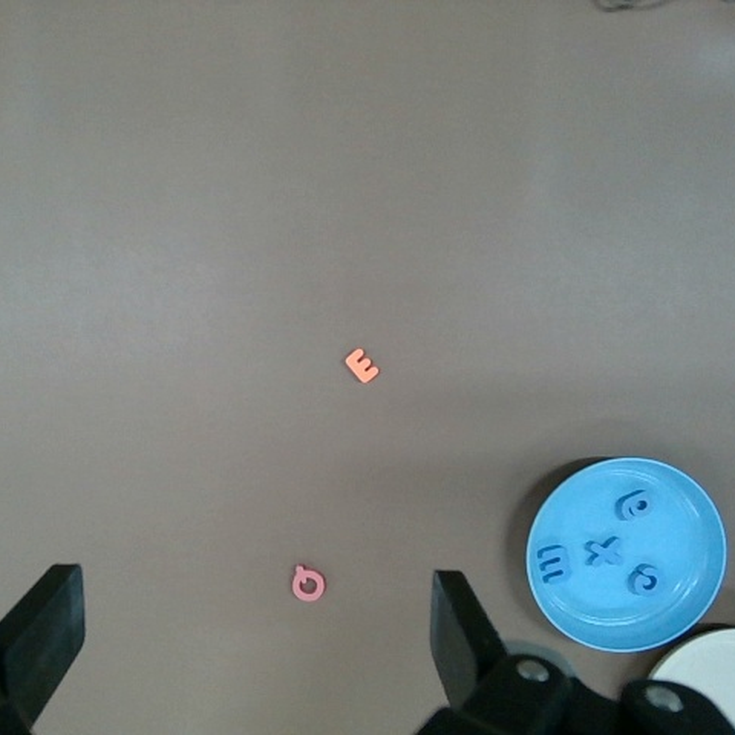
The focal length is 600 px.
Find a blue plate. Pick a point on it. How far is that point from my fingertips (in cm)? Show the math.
Where the fingertips would meet: pixel (258, 598), depth ≈ 16.4 cm
Blue plate: pixel (625, 555), depth ≈ 60.4 cm
Ahead = object depth - fingertip depth = 60.4 - 16.4 = 44.0 cm
Right of the fingertips ≈ 34.9 cm
Down from the fingertips ≈ 12.4 cm
Distance = sqrt(ahead^2 + right^2 + down^2) = sqrt(44.0^2 + 34.9^2 + 12.4^2) = 57.5 cm
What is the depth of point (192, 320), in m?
0.601
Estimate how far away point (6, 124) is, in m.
0.590
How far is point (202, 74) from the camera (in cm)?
58.5
